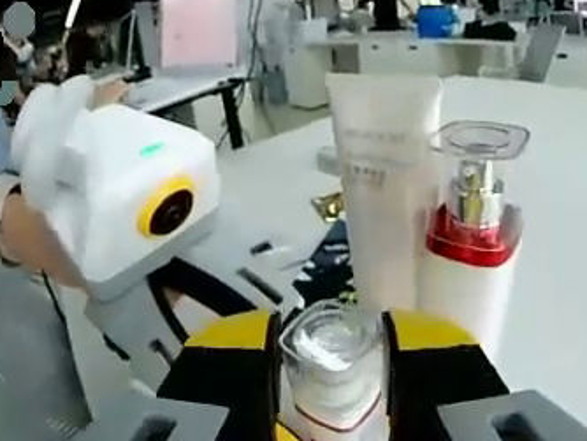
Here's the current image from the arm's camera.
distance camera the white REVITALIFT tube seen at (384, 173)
roughly 0.164 meters

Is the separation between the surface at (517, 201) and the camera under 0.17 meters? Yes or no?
no

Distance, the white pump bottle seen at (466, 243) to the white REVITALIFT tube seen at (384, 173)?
roughly 0.050 meters

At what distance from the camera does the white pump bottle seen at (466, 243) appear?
roughly 0.136 meters

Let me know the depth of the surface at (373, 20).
roughly 3.789 meters

